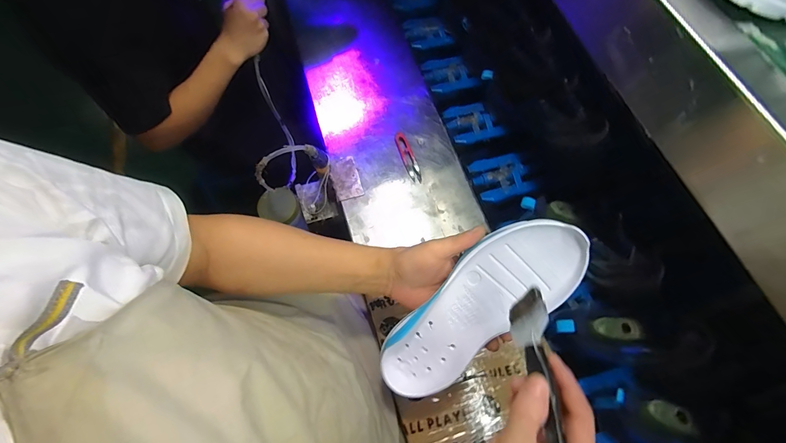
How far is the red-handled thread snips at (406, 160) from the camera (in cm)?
66.0
